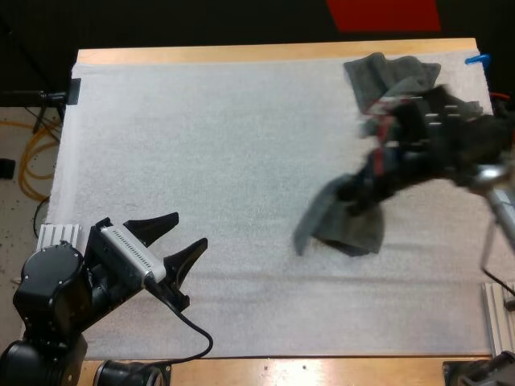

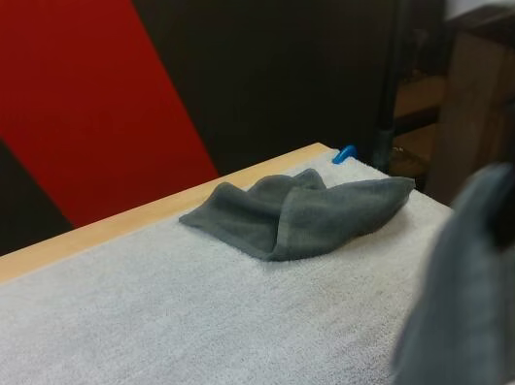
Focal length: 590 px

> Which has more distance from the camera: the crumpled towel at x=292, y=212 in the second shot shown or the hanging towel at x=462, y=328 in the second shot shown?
crumpled towel
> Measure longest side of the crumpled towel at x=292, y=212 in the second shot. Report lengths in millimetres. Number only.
255
